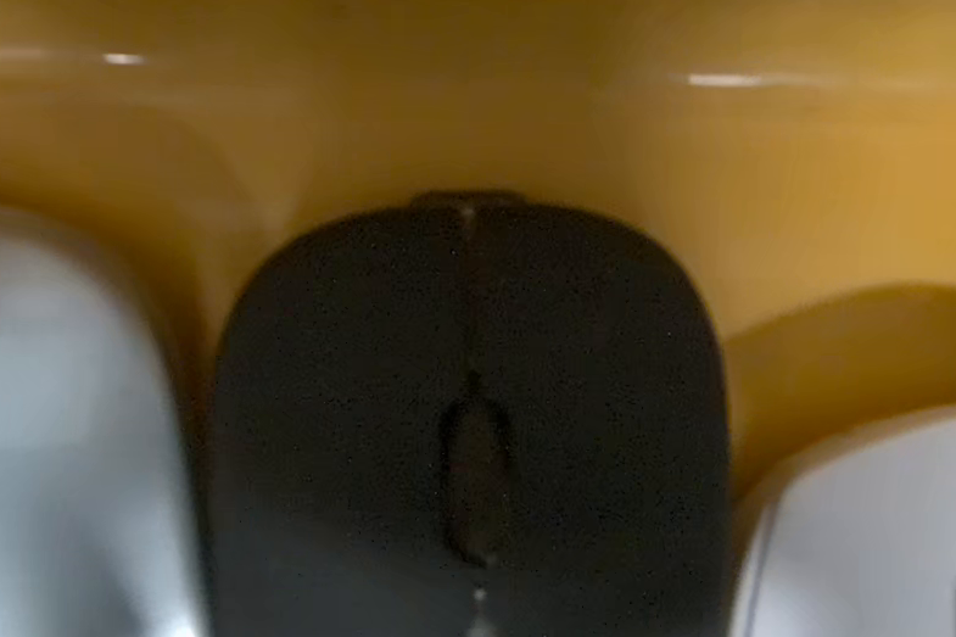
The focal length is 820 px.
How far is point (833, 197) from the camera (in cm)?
8.9
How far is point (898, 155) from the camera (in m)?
0.088
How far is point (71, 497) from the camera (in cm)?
7.7
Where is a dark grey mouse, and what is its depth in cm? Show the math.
Pixel: (463, 564)
Edge pixels: (207, 584), (726, 570)
Apparent size = √((726 − 207)² + (584 − 570)²) = 519 px
Physical size ≈ 5.3 cm
Distance = focal length × physical size ÷ apparent size = 820 × 5.3 ÷ 519 = 8.4 cm
